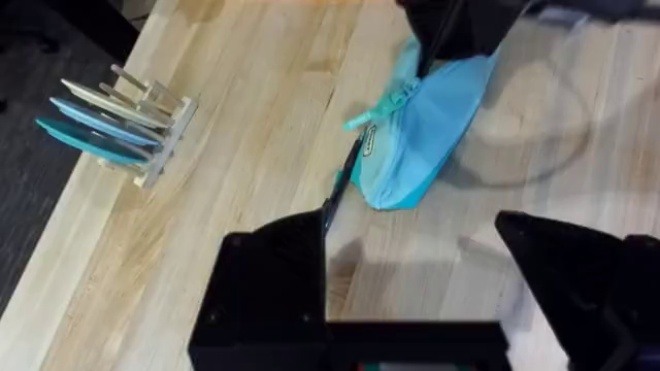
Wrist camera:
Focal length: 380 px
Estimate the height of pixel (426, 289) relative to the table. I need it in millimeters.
0 millimeters
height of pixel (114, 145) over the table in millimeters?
76 millimeters
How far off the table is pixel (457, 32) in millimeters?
135 millimeters
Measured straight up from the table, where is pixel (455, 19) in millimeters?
149 millimeters
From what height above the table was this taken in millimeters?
395 millimeters
